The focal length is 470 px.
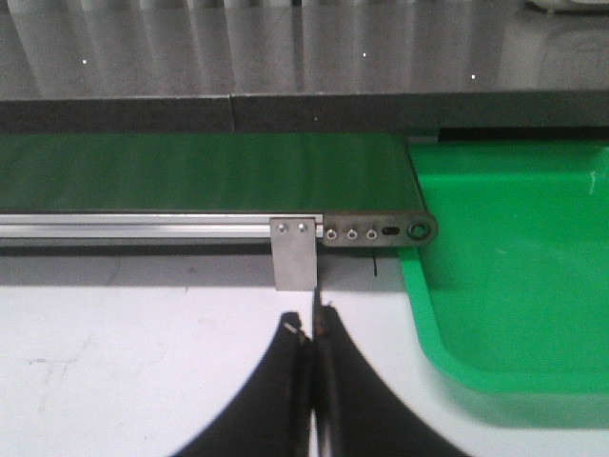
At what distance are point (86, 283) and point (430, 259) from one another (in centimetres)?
28.7

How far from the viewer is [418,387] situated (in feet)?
0.952

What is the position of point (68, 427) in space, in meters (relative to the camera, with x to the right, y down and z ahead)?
(-0.136, 0.123, 0.277)

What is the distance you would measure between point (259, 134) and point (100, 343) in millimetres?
234

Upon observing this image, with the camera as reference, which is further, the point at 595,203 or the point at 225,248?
the point at 595,203

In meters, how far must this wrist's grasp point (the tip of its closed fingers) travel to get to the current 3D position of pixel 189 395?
0.206

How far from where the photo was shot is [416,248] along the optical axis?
0.358m

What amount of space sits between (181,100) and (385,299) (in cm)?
30.3

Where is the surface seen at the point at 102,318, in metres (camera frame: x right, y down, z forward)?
(-0.148, 0.075, 0.352)

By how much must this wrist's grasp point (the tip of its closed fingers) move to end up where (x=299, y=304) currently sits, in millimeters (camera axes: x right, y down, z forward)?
(-5, 34, 241)

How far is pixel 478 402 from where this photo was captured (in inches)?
11.01

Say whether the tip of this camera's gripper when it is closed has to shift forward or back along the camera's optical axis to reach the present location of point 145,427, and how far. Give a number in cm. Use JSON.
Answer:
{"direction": "forward", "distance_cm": 15.9}

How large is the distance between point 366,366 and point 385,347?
0.245 metres

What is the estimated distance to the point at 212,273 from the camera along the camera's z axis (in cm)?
39.1

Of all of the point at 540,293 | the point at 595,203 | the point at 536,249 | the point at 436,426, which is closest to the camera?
the point at 436,426

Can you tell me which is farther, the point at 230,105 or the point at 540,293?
the point at 230,105

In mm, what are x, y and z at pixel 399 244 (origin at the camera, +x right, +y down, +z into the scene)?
(70, 19, 338)

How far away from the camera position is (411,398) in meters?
0.284

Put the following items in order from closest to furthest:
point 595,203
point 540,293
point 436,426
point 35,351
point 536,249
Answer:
point 436,426, point 35,351, point 540,293, point 536,249, point 595,203

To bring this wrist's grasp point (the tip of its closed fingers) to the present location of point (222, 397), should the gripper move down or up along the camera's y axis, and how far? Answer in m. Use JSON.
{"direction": "down", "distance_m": 0.079}

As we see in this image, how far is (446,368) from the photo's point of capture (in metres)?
0.265

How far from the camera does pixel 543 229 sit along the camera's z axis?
0.427 meters

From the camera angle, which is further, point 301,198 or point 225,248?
point 225,248

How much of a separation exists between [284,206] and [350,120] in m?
0.195

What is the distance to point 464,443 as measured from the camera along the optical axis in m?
0.260

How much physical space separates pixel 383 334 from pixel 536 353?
98 mm

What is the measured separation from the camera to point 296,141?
0.444m
